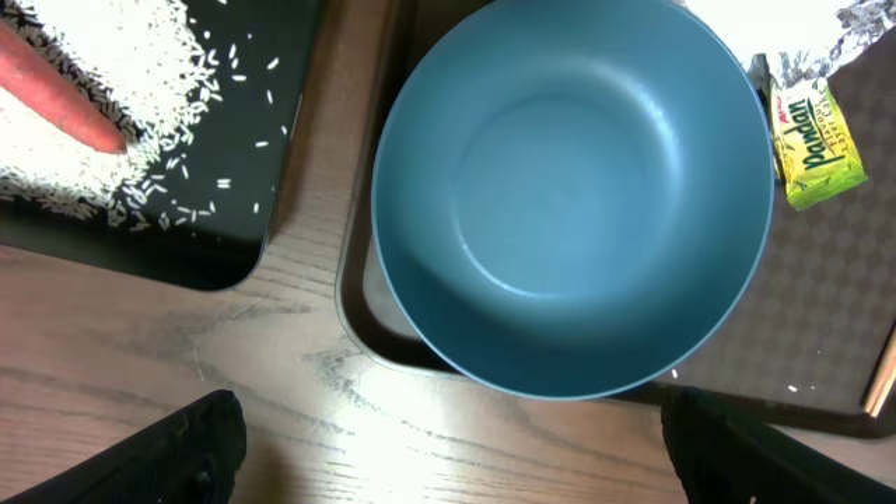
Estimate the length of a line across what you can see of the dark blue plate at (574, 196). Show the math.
Actual size ≈ 20.2 cm
Edge pixels: (371, 200), (773, 200)
Size in the image = 773 − 371 = 402 px
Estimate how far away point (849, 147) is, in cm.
26.3
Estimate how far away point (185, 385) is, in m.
0.266
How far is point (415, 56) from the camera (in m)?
0.246
